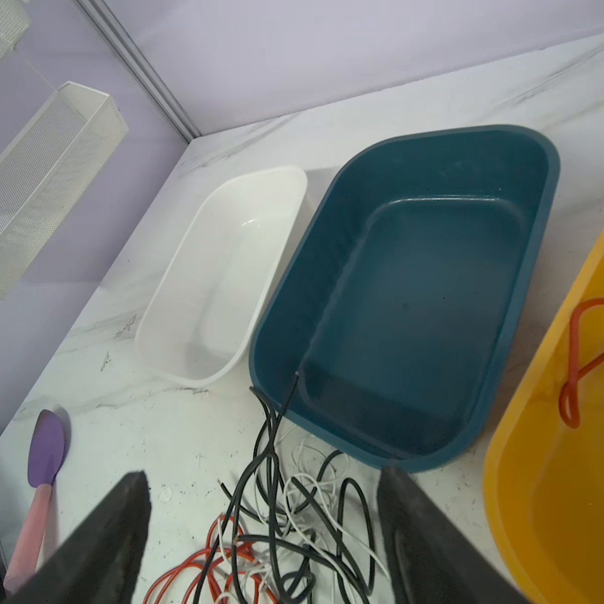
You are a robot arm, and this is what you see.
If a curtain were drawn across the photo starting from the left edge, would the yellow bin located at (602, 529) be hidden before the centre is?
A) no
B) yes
A) no
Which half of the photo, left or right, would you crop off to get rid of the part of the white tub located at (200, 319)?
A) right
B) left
B) left
